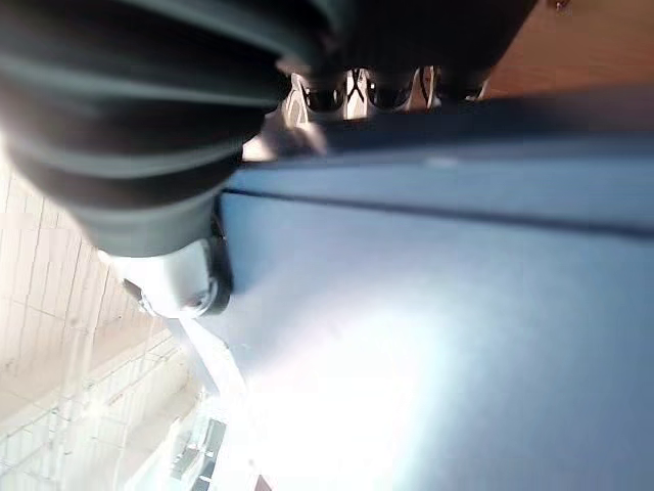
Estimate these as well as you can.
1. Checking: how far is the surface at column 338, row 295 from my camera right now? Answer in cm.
The surface at column 338, row 295 sits about 7.2 cm away.
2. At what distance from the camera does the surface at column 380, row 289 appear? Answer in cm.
Roughly 6.4 cm.
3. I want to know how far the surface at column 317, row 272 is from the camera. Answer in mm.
Close to 74 mm.
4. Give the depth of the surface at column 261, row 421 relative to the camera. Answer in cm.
Estimated at 13.7 cm.
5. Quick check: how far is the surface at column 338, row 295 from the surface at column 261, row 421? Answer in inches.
About 3.6 in apart.
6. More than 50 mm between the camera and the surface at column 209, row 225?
Yes
